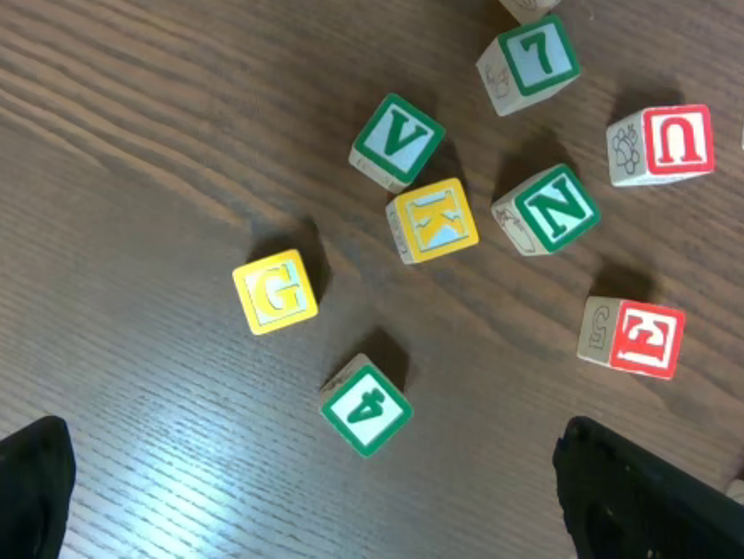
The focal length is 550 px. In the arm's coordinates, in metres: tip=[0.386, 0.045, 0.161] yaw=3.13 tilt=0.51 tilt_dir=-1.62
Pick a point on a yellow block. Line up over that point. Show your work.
Yellow block: pixel (275, 290)
Spot straight below the gripper: (299, 347)
Gap right in the picture ≈ -0.010 m
Gap up in the picture ≈ 0.027 m
Picture right, in the arm's axes = (cos(yaw), sin(yaw)) = (cos(3.13), sin(3.13)) = (-1.000, 0.012)
Picture up, in the arm's axes = (-sin(yaw), cos(yaw)) = (-0.012, -1.000)
Move = gap right × picture right + gap up × picture up = -0.010 × (-1.000, 0.012) + 0.027 × (-0.012, -1.000) = (0.010, -0.027) m
New position = tip + move = (0.386, 0.045) + (0.010, -0.027) = (0.396, 0.018) m
Length of the move = √(0.010² + (-0.027)²) = 0.029 m
Lined up to begin with (within 0.02 m)? 0.029 ≥ 0.02, so no
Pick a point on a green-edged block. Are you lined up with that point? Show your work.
Green-edged block: pixel (367, 409)
Spot straight below the gripper: (299, 347)
Gap right in the picture ≈ 0.029 m
Gap up in the picture ≈ -0.024 m
Picture right, in the arm's axes = (cos(yaw), sin(yaw)) = (cos(3.13), sin(3.13)) = (-1.000, 0.012)
Picture up, in the arm's axes = (-sin(yaw), cos(yaw)) = (-0.012, -1.000)
Move = gap right × picture right + gap up × picture up = 0.029 × (-1.000, 0.012) + (-0.024) × (-0.012, -1.000) = (-0.029, 0.024) m
New position = tip + move = (0.386, 0.045) + (-0.029, 0.024) = (0.357, 0.069) m
Length of the move = √((-0.029)² + 0.024²) = 0.038 m
Lined up (within 0.02 m)? 0.038 ≥ 0.02, so no
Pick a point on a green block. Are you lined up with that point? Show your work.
Green block: pixel (554, 204)
Spot straight below the gripper: (299, 347)
Gap right in the picture ≈ 0.109 m
Gap up in the picture ≈ 0.065 m
Picture right, in the arm's axes = (cos(yaw), sin(yaw)) = (cos(3.13), sin(3.13)) = (-1.000, 0.012)
Picture up, in the arm's axes = (-sin(yaw), cos(yaw)) = (-0.012, -1.000)
Move = gap right × picture right + gap up × picture up = 0.109 × (-1.000, 0.012) + 0.065 × (-0.012, -1.000) = (-0.110, -0.064) m
New position = tip + move = (0.386, 0.045) + (-0.110, -0.064) = (0.276, -0.019) m
Length of the move = √((-0.110)² + (-0.064)²) = 0.127 m
Lined up (within 0.02 m)? 0.127 ≥ 0.02, so no
